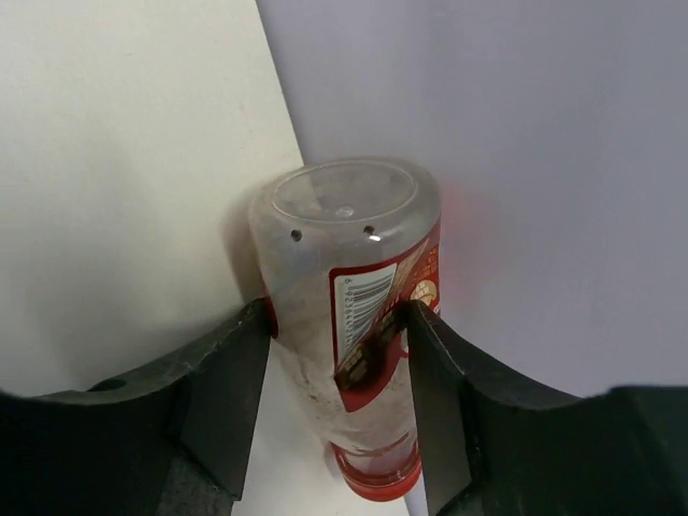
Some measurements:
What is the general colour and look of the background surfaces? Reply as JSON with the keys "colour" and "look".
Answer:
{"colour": "white or pale grey", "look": "plain and smooth"}
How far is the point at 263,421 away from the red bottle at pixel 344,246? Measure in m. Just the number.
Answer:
0.049
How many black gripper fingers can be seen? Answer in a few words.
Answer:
two fingers
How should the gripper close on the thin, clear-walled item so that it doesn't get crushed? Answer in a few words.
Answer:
gently, with light pressure
